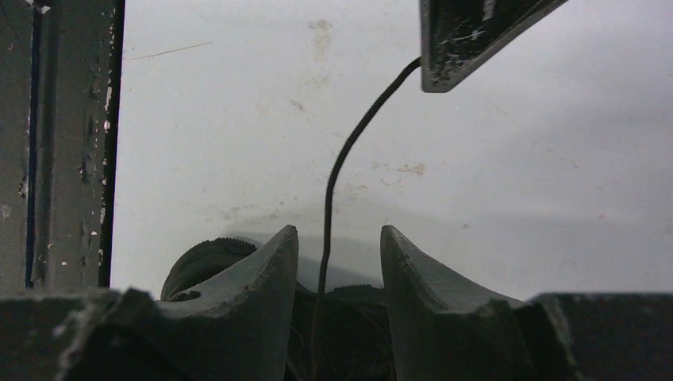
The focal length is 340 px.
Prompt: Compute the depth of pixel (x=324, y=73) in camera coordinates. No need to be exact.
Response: 30 cm

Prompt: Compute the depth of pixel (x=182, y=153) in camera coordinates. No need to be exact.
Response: 30 cm

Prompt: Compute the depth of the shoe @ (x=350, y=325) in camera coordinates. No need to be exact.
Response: 25 cm

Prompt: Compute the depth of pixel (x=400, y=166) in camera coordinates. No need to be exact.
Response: 31 cm

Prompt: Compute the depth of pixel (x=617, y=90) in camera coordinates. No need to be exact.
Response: 32 cm

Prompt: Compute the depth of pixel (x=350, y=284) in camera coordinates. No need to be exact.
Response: 32 cm

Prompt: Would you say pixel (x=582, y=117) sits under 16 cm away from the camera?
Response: nope

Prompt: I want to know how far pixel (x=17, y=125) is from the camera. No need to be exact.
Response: 28 cm

